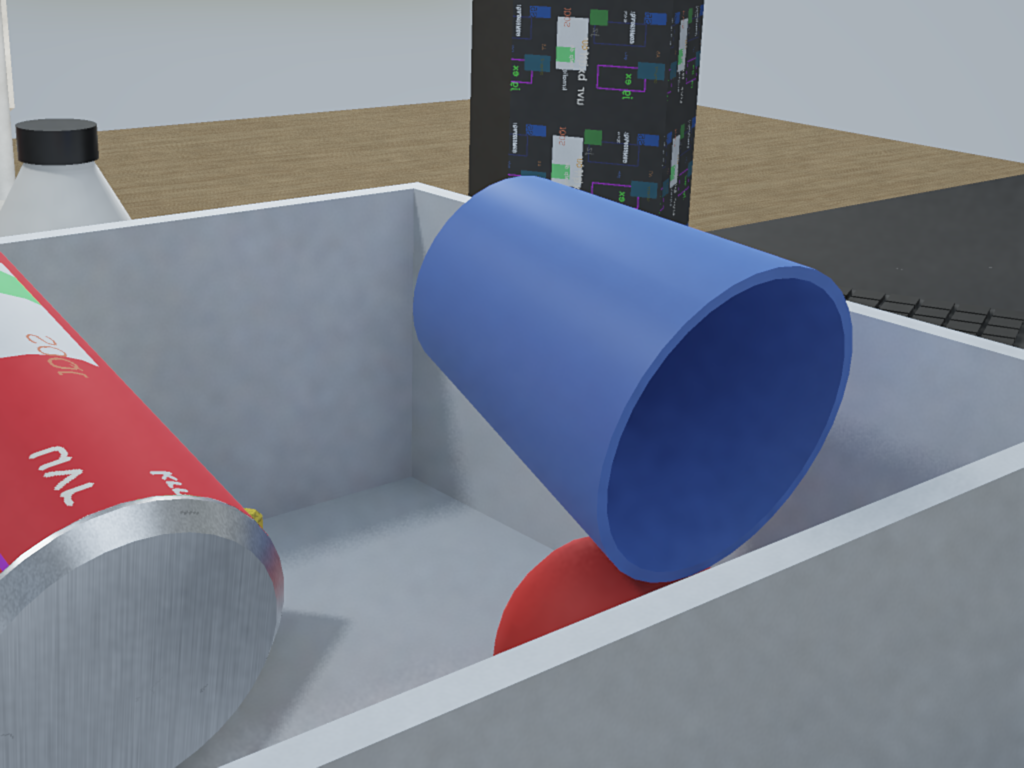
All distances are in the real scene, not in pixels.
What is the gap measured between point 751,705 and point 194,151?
4.719 meters

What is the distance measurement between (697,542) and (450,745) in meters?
0.174

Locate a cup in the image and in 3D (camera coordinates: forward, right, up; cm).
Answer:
(589, 338), at (32.5, 1.7, 1.0)

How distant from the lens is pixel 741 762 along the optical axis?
25.5 cm

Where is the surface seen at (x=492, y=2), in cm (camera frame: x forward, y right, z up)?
(183.2, -2.5, 48.1)

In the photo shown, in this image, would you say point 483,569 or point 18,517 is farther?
point 483,569

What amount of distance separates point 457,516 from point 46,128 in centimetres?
21.2

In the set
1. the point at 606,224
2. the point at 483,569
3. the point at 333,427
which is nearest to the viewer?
the point at 606,224

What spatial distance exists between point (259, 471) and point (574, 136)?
0.221 meters

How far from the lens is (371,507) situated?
0.552 meters

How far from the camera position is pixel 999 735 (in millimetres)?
322

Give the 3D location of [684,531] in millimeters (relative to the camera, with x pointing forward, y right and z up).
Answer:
(371, 44, -38)

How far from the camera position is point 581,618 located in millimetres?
353

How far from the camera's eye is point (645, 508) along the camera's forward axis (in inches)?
14.75

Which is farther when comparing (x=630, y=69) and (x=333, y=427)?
(x=630, y=69)

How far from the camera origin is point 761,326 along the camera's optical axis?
37.5 centimetres

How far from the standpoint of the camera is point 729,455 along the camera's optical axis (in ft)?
1.256

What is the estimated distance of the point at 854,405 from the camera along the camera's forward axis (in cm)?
40.7
